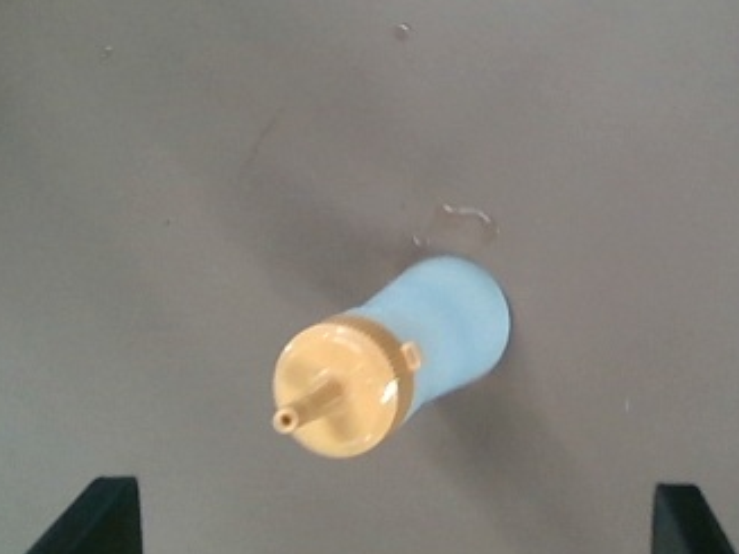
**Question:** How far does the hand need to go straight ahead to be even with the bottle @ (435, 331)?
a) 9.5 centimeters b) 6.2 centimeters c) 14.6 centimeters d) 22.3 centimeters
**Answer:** d

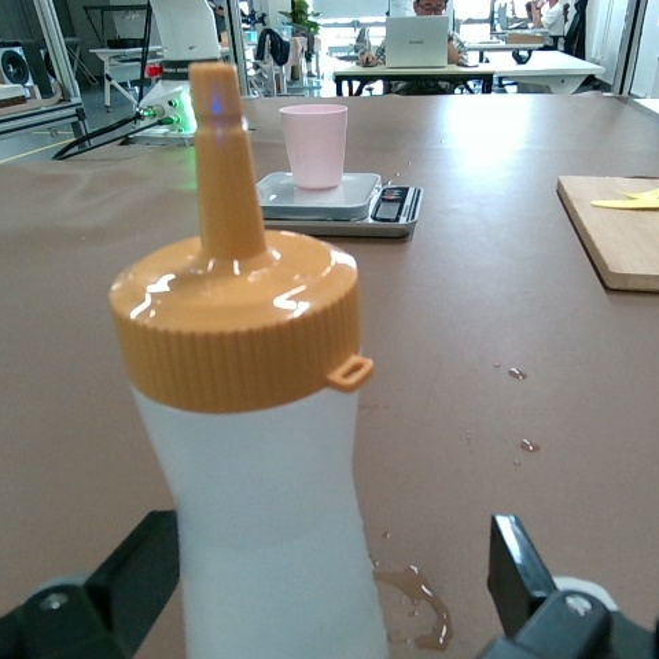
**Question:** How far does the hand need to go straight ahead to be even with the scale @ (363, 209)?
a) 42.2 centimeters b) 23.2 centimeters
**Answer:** a

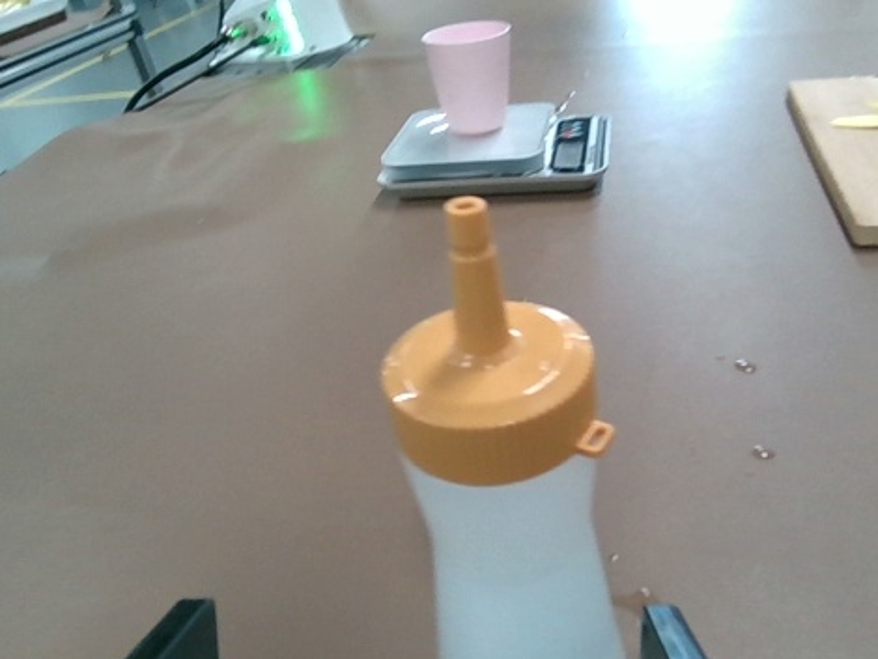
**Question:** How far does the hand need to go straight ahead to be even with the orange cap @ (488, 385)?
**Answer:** 0.8 centimeters

